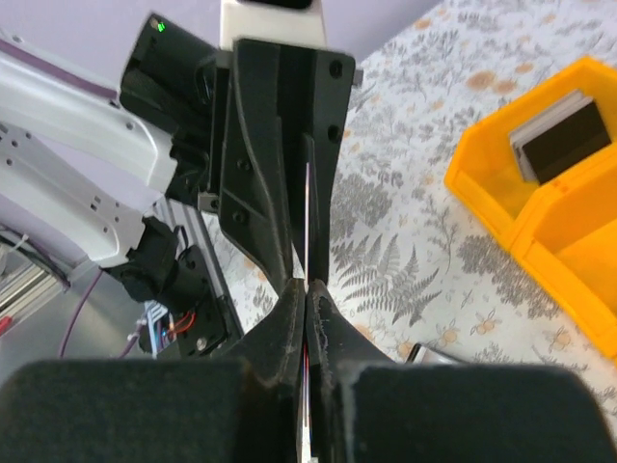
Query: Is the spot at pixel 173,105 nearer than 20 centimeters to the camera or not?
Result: No.
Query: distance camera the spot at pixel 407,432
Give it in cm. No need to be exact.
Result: 3 centimeters.
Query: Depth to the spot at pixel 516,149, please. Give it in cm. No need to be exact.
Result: 43 centimeters.
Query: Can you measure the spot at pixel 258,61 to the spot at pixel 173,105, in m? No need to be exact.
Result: 0.11 meters.
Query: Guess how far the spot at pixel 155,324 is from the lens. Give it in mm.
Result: 612 millimeters.
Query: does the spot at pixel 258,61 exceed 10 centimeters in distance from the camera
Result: Yes.
